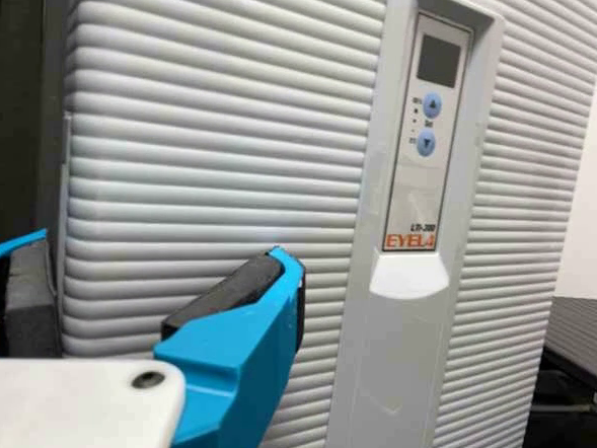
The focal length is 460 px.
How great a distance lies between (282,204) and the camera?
0.606ft

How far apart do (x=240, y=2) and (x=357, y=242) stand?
0.110 meters

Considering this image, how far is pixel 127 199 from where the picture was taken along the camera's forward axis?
0.153 metres

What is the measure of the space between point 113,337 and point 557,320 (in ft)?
1.414

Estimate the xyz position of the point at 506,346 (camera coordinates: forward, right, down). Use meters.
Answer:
(0.283, 0.125, 0.074)

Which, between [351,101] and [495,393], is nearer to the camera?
[351,101]

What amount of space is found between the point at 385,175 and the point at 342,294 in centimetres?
5.8

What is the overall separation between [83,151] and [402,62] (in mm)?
140

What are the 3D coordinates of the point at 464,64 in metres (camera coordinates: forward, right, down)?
(0.226, 0.081, -0.078)

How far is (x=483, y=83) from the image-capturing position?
231mm

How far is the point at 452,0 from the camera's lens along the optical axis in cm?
20.9

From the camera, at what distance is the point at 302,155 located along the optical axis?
185 millimetres

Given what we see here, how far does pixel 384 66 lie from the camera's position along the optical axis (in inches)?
7.79

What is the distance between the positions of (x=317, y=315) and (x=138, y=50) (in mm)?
128

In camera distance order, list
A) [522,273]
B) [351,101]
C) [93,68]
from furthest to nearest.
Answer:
[522,273] > [351,101] > [93,68]

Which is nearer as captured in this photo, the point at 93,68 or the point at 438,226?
the point at 93,68

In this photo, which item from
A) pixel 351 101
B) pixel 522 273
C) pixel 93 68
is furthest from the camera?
pixel 522 273

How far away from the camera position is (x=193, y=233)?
168mm

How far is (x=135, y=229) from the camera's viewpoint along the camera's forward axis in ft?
0.514

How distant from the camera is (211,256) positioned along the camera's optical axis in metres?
0.173

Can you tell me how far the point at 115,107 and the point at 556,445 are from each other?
1.594 feet

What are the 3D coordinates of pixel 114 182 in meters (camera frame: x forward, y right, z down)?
(0.151, -0.061, -0.014)
